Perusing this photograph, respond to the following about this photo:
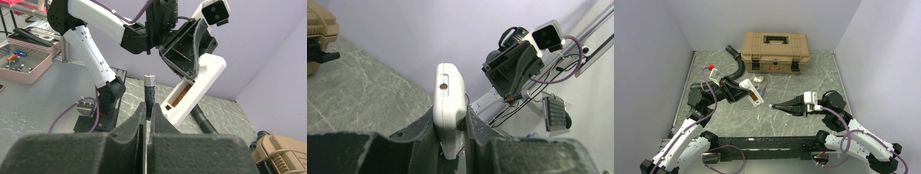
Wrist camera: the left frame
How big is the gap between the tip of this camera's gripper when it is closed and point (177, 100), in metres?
0.10

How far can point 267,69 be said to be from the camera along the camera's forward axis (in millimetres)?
842

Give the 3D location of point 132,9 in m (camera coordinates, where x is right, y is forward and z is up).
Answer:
(-0.100, 0.661, 0.325)

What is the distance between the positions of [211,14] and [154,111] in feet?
0.87

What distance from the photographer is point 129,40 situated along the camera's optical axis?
394 millimetres

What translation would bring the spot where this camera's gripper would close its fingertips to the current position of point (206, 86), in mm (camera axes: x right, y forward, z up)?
(80, 82, 18)

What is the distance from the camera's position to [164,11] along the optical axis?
0.33 meters

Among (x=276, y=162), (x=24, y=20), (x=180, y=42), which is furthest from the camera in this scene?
(x=24, y=20)

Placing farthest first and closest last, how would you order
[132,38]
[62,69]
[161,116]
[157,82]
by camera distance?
[157,82] > [62,69] > [132,38] > [161,116]

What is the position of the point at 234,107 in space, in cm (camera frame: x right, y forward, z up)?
(46.3, 92.2, -12.5)

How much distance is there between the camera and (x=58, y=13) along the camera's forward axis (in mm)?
426

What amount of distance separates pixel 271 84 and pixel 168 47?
76.6 centimetres

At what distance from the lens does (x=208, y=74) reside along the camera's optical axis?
9.16 inches

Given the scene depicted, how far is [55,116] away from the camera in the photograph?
527mm

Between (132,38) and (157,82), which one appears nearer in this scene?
(132,38)

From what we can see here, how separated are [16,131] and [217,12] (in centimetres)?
61.2

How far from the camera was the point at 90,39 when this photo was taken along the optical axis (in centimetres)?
49.0

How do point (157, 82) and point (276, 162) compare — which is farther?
point (157, 82)

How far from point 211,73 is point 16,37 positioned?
89.2 centimetres

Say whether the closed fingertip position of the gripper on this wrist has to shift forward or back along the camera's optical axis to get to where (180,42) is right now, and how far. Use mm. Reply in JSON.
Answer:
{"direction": "forward", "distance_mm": 133}

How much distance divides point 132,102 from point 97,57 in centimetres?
27.4

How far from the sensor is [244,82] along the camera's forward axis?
0.94m

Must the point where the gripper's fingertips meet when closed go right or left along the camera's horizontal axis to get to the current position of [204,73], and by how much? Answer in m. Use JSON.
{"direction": "right", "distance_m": 0.078}

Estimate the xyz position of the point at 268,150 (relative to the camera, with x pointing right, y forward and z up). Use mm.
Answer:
(329, 455, -187)

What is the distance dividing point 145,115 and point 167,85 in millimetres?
810

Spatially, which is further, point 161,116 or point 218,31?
point 218,31

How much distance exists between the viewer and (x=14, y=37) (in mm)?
706
